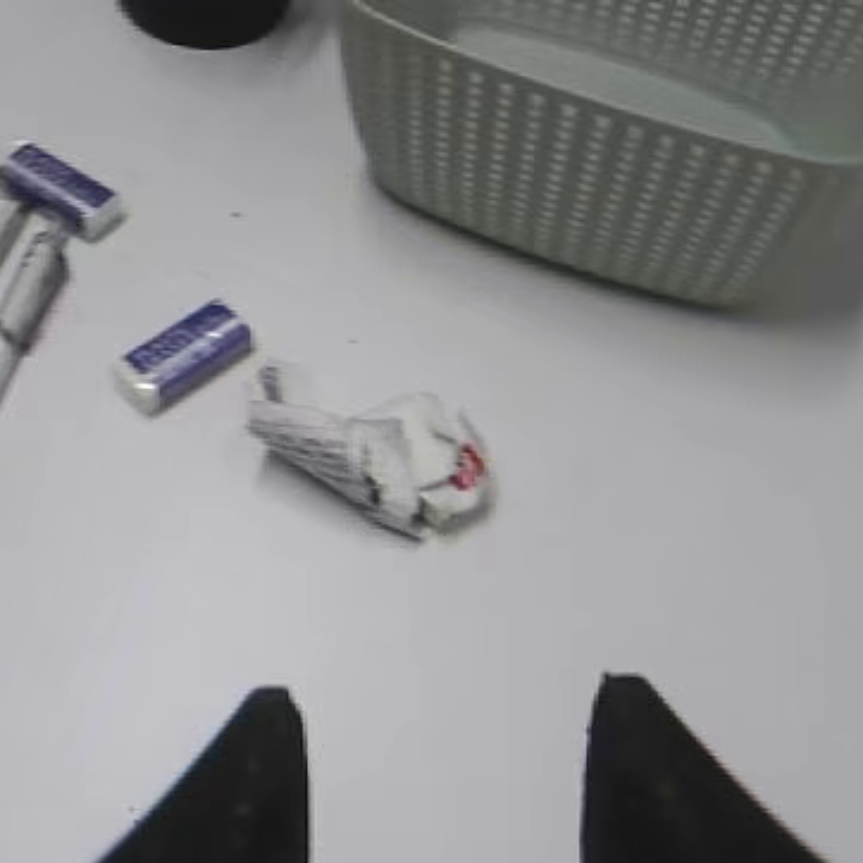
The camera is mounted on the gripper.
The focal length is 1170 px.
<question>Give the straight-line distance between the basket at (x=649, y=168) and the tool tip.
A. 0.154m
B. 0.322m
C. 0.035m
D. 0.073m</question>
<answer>B</answer>
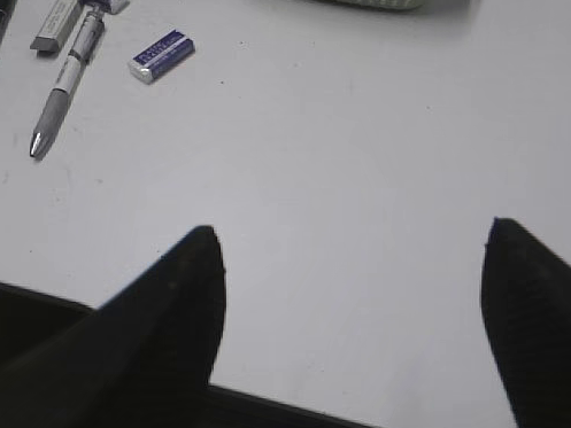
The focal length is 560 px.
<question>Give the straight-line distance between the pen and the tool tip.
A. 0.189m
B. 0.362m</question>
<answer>B</answer>
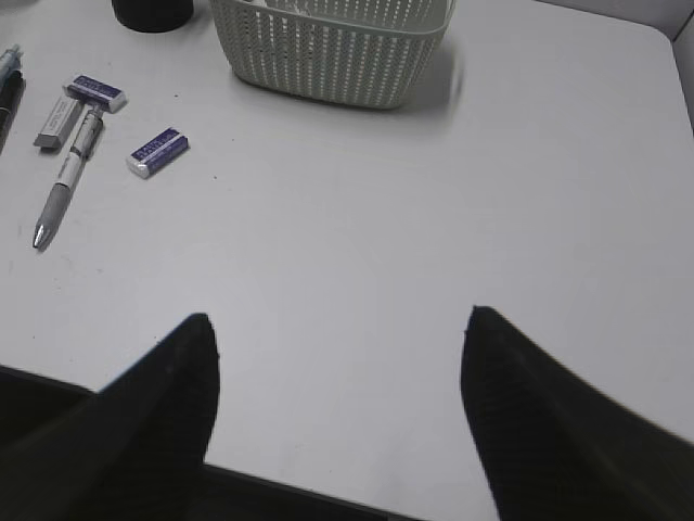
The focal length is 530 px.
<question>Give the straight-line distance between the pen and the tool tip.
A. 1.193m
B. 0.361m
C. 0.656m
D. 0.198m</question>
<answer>B</answer>
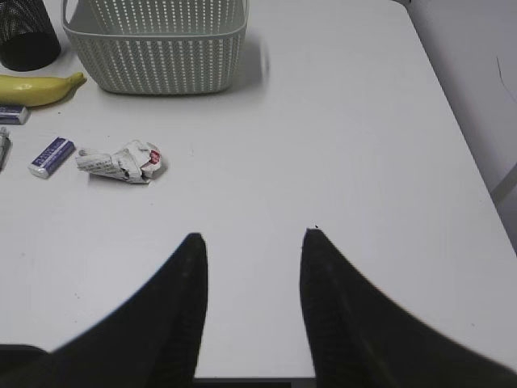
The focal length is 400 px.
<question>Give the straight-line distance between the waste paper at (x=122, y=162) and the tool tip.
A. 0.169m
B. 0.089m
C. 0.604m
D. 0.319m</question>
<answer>D</answer>
